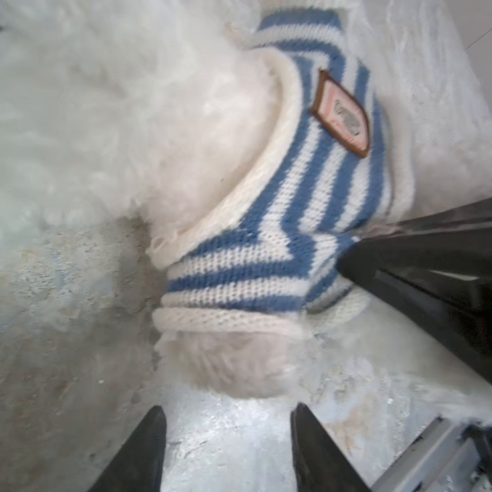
Along the line the hand is pointing, how far ahead of the fingertips does the fluffy paw at (231, 367) lie? Use a full sentence.

The gripper's remaining advance to be level with the fluffy paw at (231, 367) is 8 millimeters.

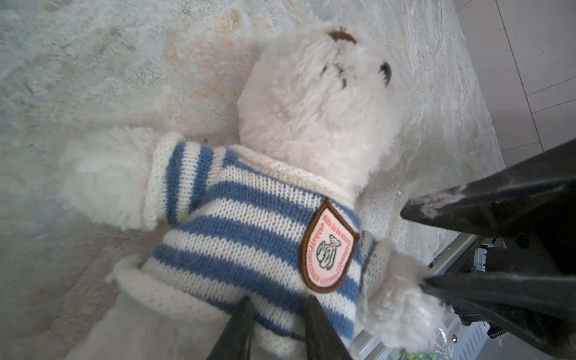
Along the line the hand is pointing, how far ahead of the fingertips does the striped sweater at (249, 224) lie? Use a full sentence.

The gripper's remaining advance to be level with the striped sweater at (249, 224) is 14 millimeters.

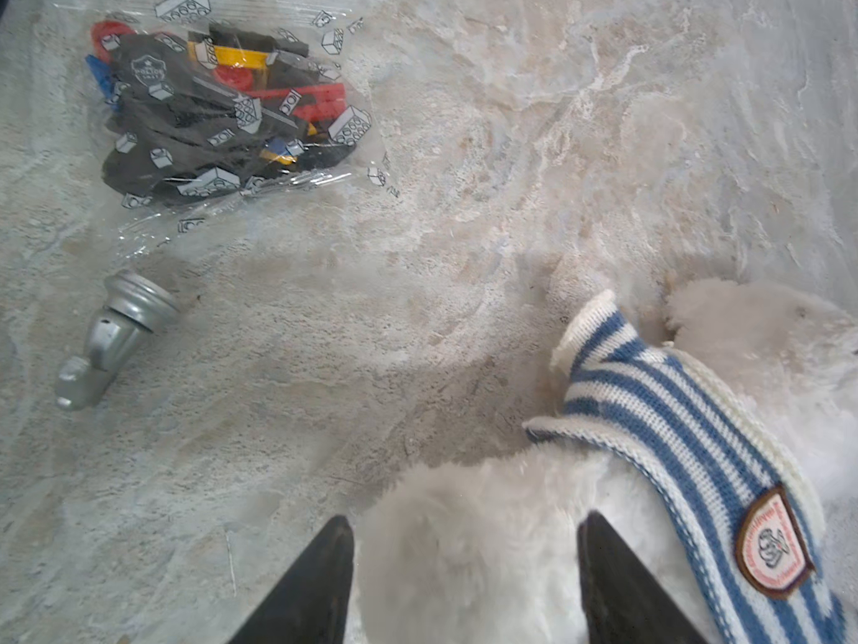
Along the line the hand is pointing, how far ahead of the fingertips does the small silver-grey metal fitting at (111, 339) lie? Use a full sentence.

The gripper's remaining advance to be level with the small silver-grey metal fitting at (111, 339) is 77 millimeters.

